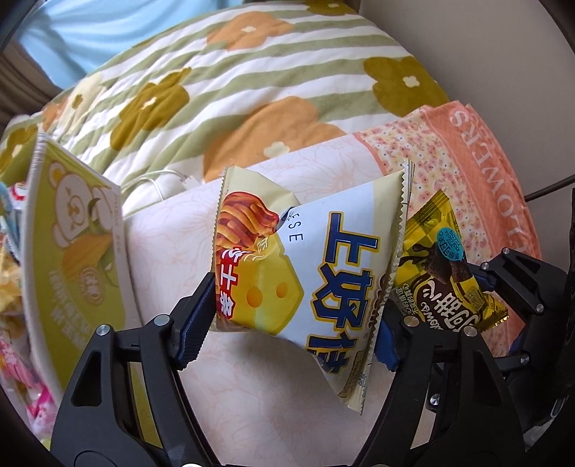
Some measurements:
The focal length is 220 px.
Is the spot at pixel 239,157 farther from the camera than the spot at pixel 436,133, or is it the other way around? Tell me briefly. Looks like the spot at pixel 239,157.
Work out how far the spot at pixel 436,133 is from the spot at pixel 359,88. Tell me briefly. About 12.5 in apart.
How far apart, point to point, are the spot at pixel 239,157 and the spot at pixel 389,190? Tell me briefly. Approximately 14.6 in.
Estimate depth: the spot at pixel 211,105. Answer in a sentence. The depth is 17.6 in.
